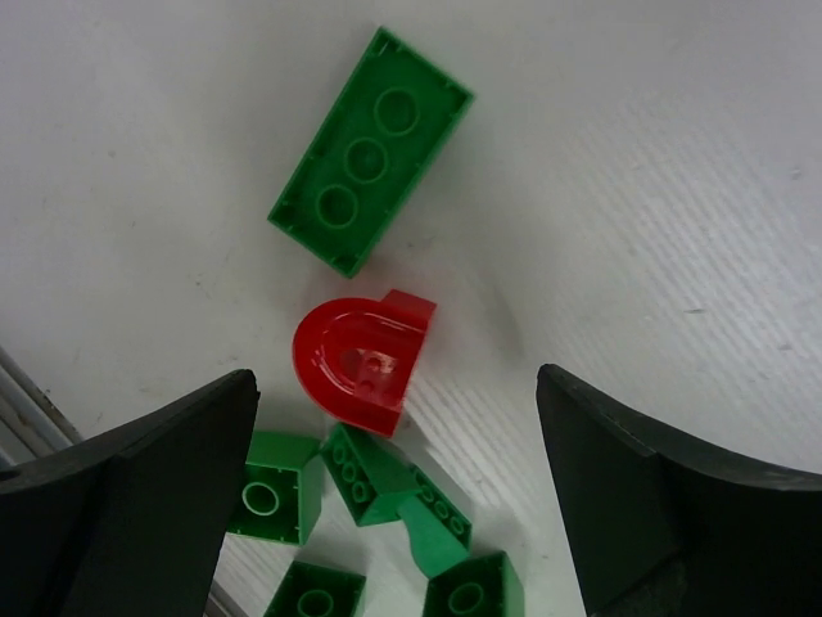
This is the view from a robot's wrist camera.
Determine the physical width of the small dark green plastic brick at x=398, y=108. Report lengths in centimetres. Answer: 3.1 cm
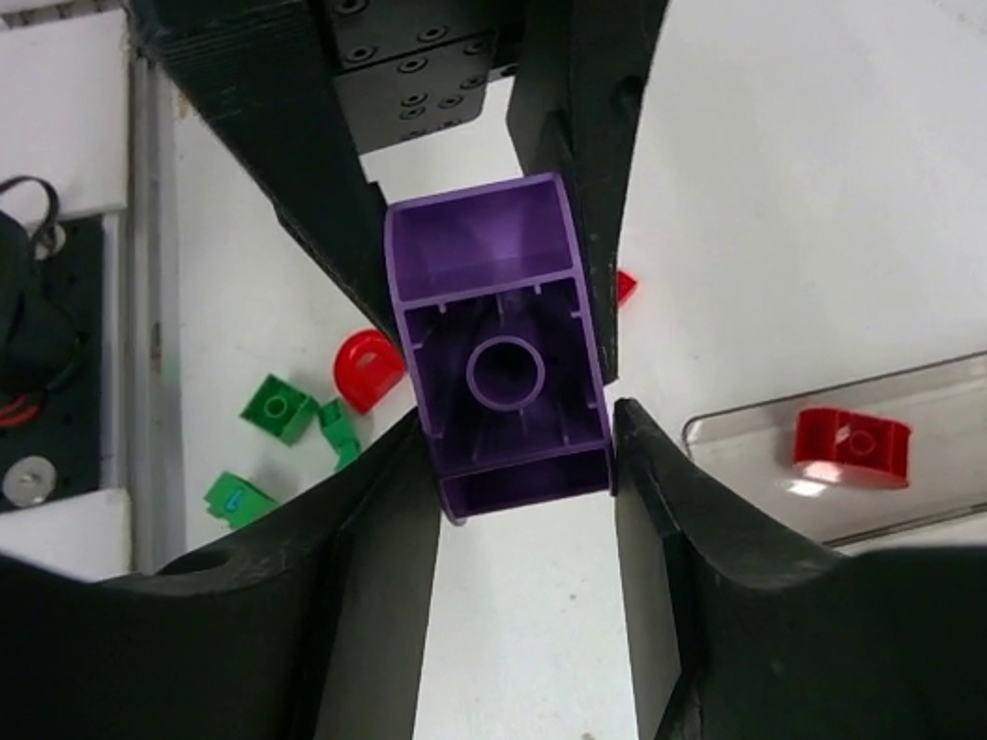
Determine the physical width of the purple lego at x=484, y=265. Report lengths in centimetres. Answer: 3.3 cm
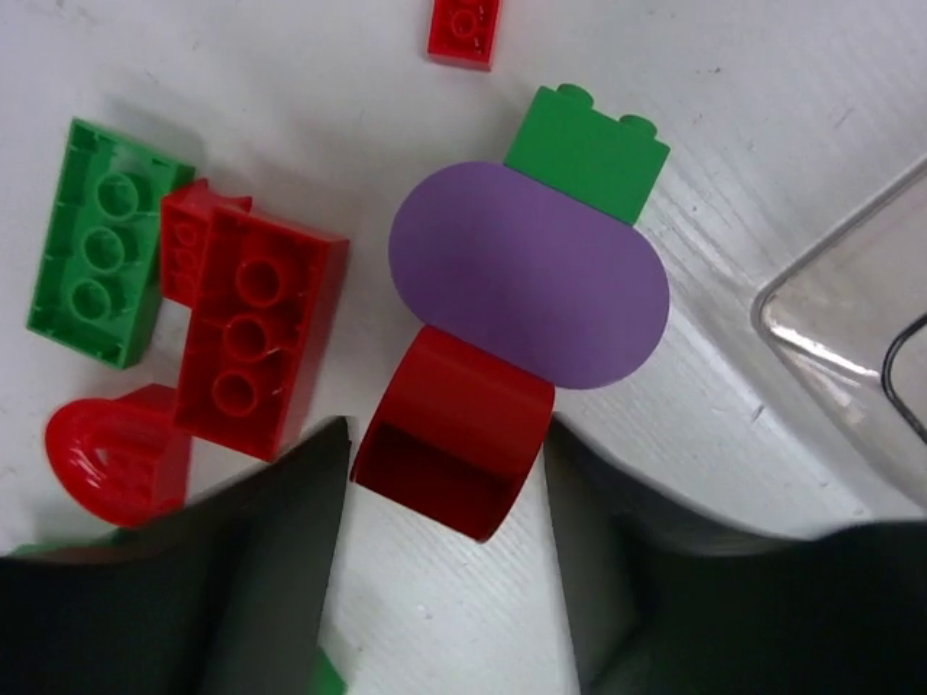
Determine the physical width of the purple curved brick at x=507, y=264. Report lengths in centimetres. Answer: 3.6 cm
